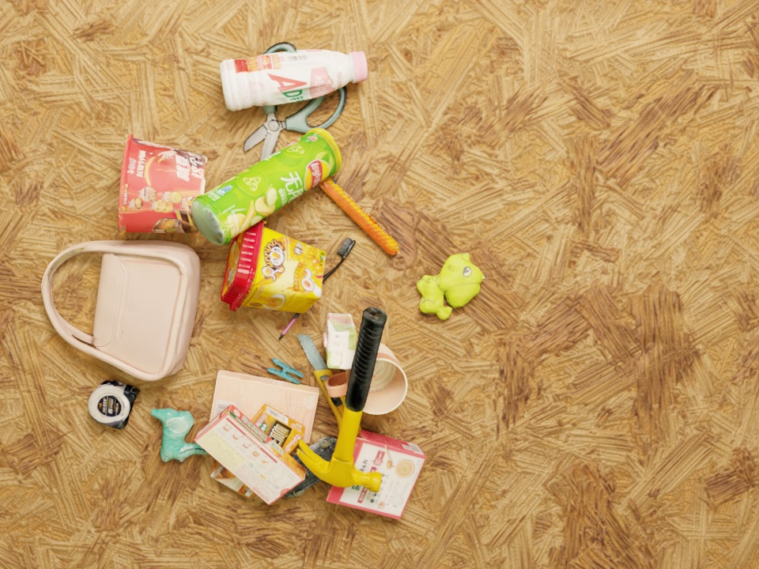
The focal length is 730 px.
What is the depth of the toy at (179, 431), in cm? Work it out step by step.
Edge pixels: (170, 408), (182, 462)
Physical span: about 8.5 cm
Span in the image = sqrt((182 - 170)^2 + (462 - 408)^2) = 55 px
Distance from the camera = focal length * physical span / span in the image = 730 * 8.5 / 55 = 112.8 cm
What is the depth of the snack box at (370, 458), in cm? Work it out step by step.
Edge pixels: (392, 437), (361, 510)
Physical span: about 12.1 cm
Span in the image = sqrt((392 - 361)^2 + (510 - 437)^2) = 79 px
Distance from the camera = focal length * physical span / span in the image = 730 * 12.1 / 79 = 111.8 cm
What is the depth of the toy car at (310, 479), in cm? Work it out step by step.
Edge pixels: (328, 436), (298, 495)
Physical span: about 10.2 cm
Span in the image = sqrt((328 - 298)^2 + (495 - 436)^2) = 66 px
Distance from the camera = focal length * physical span / span in the image = 730 * 10.2 / 66 = 112.8 cm
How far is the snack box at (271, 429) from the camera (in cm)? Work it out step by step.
Edge pixels: (299, 422), (242, 495)
Physical span: about 14.0 cm
Span in the image = sqrt((299 - 242)^2 + (495 - 422)^2) = 93 px
Distance from the camera = focal length * physical span / span in the image = 730 * 14.0 / 93 = 109.9 cm
